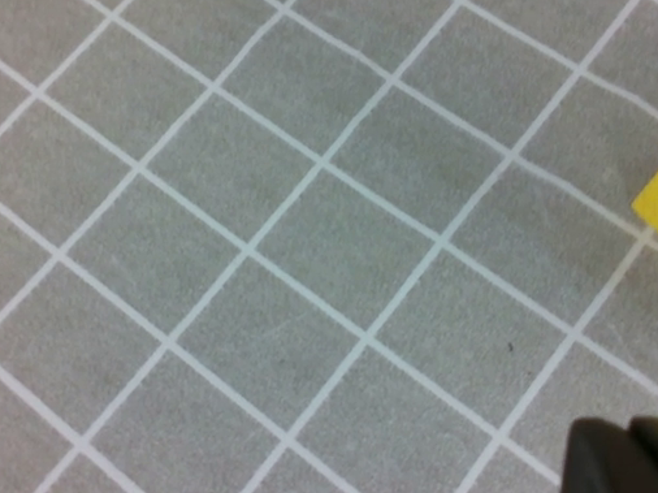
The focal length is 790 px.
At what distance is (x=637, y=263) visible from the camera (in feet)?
0.808

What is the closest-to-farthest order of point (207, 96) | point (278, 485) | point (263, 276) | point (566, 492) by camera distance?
point (566, 492)
point (278, 485)
point (263, 276)
point (207, 96)

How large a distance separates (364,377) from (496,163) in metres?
0.083

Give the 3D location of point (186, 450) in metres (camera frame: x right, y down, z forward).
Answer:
(-0.042, 0.061, 0.233)

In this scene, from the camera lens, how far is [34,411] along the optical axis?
0.784ft

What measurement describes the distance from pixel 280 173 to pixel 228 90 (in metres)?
0.037

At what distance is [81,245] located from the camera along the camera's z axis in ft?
0.843

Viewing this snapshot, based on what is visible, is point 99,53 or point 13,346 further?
point 99,53

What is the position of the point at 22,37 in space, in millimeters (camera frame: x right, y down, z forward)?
(-110, -75, 285)

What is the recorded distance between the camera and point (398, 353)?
0.787 ft

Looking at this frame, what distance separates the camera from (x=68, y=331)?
0.247 metres

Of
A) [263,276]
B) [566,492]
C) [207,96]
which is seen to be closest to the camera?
[566,492]

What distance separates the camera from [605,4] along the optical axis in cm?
27.9

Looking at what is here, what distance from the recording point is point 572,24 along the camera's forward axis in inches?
10.91

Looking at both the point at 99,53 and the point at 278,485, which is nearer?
the point at 278,485

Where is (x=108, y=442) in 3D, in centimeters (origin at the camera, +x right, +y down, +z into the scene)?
(-6.6, 5.9, 23.5)

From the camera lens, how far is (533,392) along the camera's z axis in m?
0.234

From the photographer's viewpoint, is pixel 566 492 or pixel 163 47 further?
pixel 163 47

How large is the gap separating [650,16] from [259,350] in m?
0.175

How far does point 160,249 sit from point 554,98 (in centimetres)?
14.0

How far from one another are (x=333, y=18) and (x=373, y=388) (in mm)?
132

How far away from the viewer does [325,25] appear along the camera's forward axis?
0.923 ft

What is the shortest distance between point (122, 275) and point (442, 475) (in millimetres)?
117
